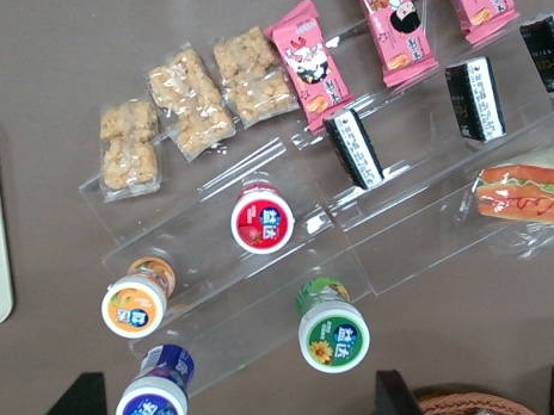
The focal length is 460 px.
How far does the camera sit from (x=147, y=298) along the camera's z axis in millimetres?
407

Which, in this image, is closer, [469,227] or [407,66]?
[407,66]

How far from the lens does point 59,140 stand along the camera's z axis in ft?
1.790

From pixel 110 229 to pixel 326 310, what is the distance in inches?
12.93

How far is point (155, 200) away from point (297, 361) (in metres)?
0.280

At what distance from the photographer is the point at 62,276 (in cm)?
57.4

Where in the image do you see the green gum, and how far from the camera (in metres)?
[334,335], 0.354 metres

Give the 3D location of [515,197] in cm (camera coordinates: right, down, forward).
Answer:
(20.0, -0.8, 38.7)

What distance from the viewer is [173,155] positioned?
1.807 ft

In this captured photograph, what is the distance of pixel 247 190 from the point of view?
1.450ft

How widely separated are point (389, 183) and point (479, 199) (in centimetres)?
15.8

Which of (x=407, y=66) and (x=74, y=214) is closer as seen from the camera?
(x=407, y=66)

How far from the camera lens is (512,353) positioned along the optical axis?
0.616 meters

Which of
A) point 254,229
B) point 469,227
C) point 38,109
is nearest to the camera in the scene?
point 254,229

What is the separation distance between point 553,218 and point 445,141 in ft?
0.719

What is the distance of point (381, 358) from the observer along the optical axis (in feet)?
2.002

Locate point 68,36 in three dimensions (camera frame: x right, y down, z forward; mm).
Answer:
(-239, -197, 527)

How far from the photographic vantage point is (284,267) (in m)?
0.583
